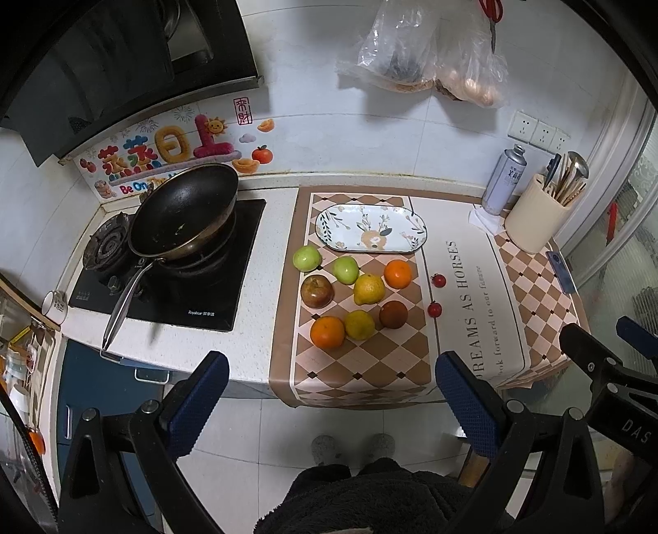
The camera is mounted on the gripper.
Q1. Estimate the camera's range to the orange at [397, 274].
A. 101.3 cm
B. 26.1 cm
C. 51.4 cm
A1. C. 51.4 cm

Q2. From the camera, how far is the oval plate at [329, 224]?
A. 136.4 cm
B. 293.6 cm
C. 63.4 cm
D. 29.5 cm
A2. C. 63.4 cm

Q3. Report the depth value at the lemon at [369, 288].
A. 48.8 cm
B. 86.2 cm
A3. A. 48.8 cm

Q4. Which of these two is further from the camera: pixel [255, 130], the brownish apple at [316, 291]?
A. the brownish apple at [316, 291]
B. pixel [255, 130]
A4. B. pixel [255, 130]

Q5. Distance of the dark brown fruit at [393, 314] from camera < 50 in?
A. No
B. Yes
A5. B. Yes

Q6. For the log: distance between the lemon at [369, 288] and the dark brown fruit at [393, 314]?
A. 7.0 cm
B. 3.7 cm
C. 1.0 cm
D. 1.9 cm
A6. A. 7.0 cm

